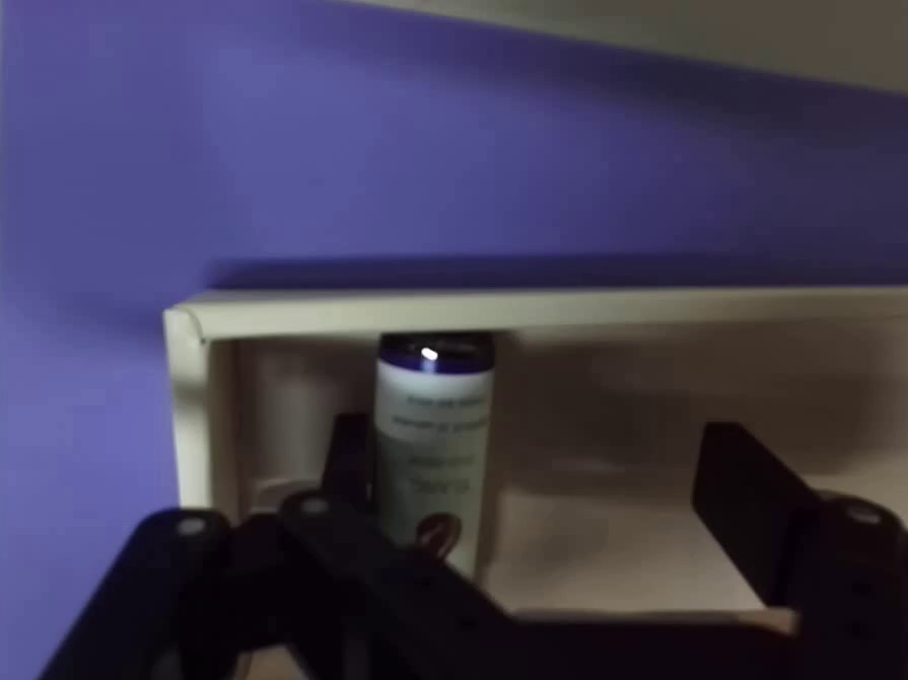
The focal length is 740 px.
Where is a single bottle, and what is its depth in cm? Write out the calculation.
Position in the image: (434, 435)
Edge pixels: (376, 446), (487, 456)
Size in the image = sqrt((487 - 376)^2 + (456 - 446)^2) = 111 px
Actual size: about 2.2 cm
Depth = focal length * actual size / size in the image = 740 * 2.2 / 111 = 14.7 cm
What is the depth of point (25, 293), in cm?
16.3
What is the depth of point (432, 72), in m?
0.15
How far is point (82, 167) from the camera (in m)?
0.16
